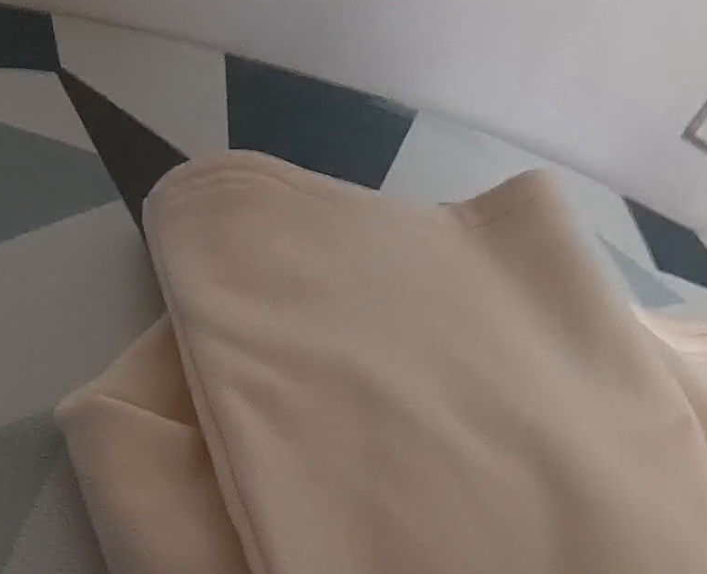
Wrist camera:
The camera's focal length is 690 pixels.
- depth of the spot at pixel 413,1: 0.36 meters
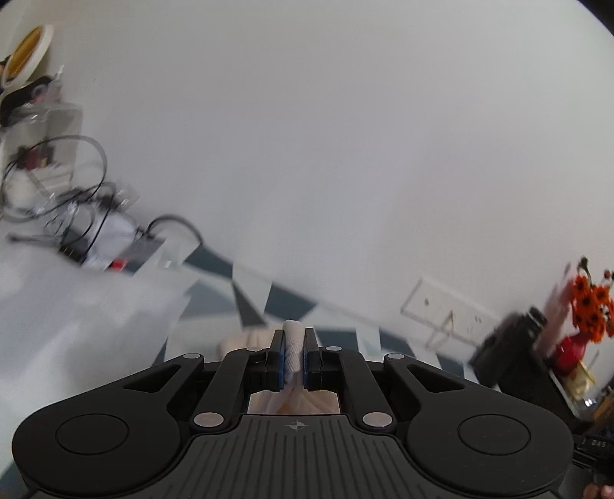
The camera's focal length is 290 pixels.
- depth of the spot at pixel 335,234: 0.58 meters
